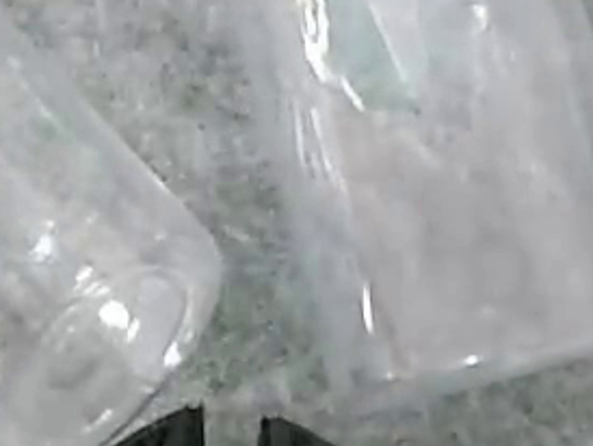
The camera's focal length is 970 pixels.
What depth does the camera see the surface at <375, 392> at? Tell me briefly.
Close to 16 cm.
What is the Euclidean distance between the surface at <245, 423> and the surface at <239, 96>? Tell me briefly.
roughly 6 cm
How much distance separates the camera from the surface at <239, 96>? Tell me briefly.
About 17 cm.
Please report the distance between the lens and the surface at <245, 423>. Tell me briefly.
About 16 cm.
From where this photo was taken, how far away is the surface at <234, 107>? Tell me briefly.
Around 17 cm.
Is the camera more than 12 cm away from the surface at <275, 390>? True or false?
true
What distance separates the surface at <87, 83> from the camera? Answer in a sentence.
I'd estimate 17 cm.
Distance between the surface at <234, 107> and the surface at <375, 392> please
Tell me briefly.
Roughly 5 cm.
